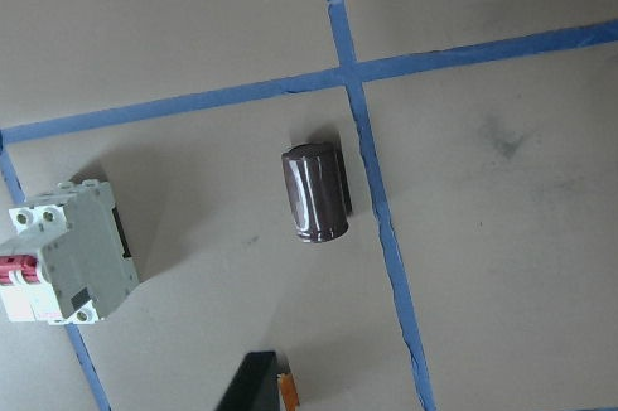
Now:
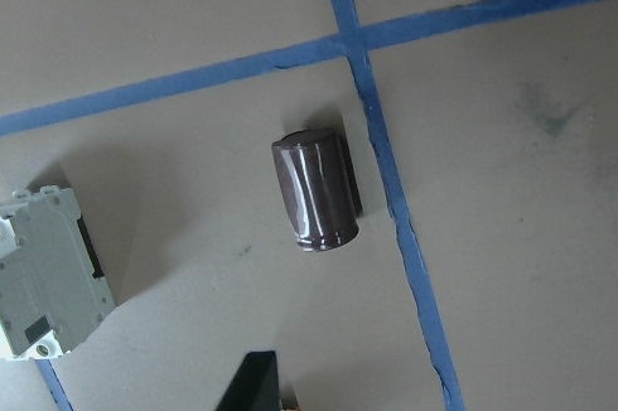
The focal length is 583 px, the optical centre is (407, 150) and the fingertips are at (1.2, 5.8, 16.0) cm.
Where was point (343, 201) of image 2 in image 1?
[337, 203]
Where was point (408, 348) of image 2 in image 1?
[384, 326]
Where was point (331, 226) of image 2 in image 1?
[326, 222]
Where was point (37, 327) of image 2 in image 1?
[80, 296]
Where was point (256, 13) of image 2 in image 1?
[273, 47]
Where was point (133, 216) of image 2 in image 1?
[159, 207]
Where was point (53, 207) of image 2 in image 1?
[94, 197]
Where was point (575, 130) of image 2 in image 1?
[525, 153]
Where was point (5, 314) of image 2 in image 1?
[58, 284]
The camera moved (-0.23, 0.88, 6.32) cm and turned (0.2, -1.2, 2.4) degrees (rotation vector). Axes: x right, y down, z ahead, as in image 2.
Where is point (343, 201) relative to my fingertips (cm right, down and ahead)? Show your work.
In image 1: (337, 203)
Lens distortion: small
Without the rotation = (337, 203) rotated by (-0.2, 1.2, -2.4) degrees = (352, 208)
Shift in x = 352 − 343 = 9 px, too small to triangulate
Depth ≈ 26.2 cm
Right of the camera = (x − centre x) × depth / focal length = (343 − 407) × 26.2 / 583 = -2.9 cm
Down from the camera = (y − centre y) × depth / focal length = (201 − 150) × 26.2 / 583 = 2.3 cm
Offset = (right, down, depth) − fingertips = (-2.9, 2.3, 26.2) − (1.2, 5.8, 16.0) = (-4.1, -3.5, 10.2) cm
Would closing now pinch that exact spot? no
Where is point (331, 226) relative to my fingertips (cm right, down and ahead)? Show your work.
In image 1: (326, 222)
Lens distortion: small, but the shift is too small to rely on once the turn is undone
Depth ≈ 26.0 cm
Right of the camera = (x − centre x) × depth / focal length = (331 − 407) × 26.0 / 583 = -3.4 cm
Down from the camera = (y − centre y) × depth / focal length = (226 − 150) × 26.0 / 583 = 3.4 cm
Offset = (right, down, depth) − fingertips = (-3.4, 3.4, 26.0) − (1.2, 5.8, 16.0) = (-4.6, -2.4, 10.0) cm
Would closing now pinch that exact spot? no
